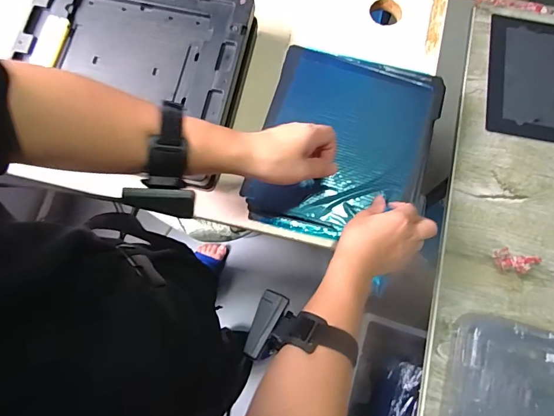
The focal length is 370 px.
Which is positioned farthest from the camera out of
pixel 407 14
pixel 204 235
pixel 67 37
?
pixel 204 235

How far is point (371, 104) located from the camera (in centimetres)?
51.4

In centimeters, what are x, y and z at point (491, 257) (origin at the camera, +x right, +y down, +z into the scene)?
(32.8, 7.5, 54.5)

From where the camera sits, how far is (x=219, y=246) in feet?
4.04

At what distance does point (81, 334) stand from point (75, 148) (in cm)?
18.6

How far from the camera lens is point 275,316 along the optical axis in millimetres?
386

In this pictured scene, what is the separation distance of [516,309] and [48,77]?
62.9 centimetres

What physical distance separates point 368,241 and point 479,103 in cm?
38.2

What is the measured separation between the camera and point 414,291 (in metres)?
1.17

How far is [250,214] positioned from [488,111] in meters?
0.44

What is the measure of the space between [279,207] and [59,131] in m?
0.27

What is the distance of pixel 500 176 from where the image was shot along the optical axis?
57.4 centimetres

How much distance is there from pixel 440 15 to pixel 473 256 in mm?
383

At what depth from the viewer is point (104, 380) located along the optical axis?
377 millimetres

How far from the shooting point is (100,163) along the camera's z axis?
1.140 ft

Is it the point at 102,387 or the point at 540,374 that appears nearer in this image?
the point at 102,387

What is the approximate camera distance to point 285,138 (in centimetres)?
38.5

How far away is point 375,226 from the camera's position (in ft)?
1.35

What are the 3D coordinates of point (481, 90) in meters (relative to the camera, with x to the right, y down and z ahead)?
(0.353, -0.202, 0.611)

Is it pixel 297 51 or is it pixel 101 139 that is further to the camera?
pixel 297 51

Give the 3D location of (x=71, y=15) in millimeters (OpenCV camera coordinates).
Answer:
(-278, -263, 520)

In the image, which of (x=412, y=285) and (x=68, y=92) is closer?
(x=68, y=92)

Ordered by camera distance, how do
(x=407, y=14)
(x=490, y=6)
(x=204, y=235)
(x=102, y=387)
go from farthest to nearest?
(x=204, y=235) → (x=490, y=6) → (x=407, y=14) → (x=102, y=387)
